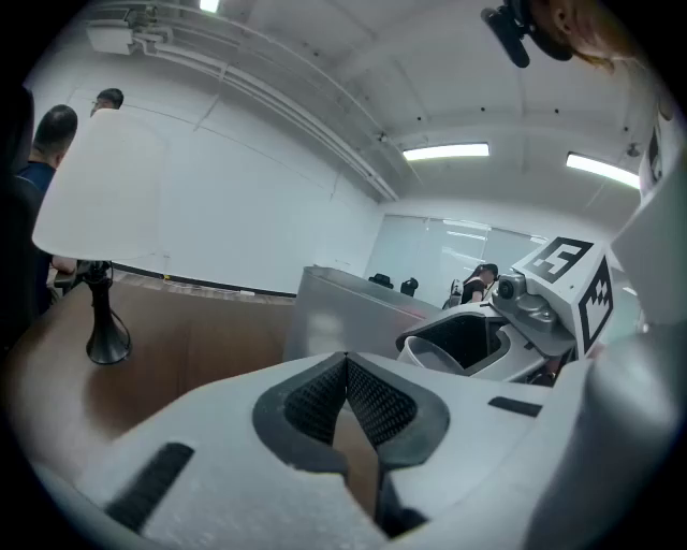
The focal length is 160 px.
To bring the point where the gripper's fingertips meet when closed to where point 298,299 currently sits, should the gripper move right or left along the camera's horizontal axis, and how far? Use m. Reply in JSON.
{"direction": "left", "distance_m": 0.084}

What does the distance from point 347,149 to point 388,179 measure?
148.6cm

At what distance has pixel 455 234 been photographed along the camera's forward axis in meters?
2.420

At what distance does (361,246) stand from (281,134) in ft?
8.651

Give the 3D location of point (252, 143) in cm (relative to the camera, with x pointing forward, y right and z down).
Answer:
(176.9, -128.6, -188.5)

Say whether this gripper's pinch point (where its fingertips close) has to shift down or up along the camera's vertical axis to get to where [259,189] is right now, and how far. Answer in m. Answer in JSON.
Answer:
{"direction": "up", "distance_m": 1.300}

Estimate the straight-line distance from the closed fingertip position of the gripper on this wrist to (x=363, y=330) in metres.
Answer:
0.138

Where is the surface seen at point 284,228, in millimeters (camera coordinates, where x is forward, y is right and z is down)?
(2496, -931, -750)

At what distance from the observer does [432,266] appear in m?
2.636

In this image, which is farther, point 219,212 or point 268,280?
point 268,280

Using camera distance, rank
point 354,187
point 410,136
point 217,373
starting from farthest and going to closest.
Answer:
point 354,187 > point 410,136 > point 217,373

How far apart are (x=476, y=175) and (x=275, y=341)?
12.462ft

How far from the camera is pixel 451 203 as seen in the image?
2.523 m

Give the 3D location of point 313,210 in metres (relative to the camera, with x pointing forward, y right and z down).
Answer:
(2.708, -0.497, -1.132)

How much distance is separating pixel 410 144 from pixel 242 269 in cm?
368.9

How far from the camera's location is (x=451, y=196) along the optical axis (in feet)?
8.313

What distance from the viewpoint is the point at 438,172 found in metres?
2.742

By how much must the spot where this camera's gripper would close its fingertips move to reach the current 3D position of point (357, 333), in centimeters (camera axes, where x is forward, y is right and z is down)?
(13.4, 1.7, 4.0)

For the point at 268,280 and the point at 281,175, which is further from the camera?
the point at 268,280

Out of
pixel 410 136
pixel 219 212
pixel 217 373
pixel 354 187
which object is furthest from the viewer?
pixel 354 187

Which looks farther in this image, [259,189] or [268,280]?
[268,280]

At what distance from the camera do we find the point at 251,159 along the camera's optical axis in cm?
184.9

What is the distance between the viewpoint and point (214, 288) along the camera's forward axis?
79.20 inches

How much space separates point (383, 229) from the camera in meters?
3.508

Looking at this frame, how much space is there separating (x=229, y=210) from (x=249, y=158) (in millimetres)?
802

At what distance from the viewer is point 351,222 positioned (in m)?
3.278

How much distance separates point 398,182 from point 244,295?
3957 millimetres
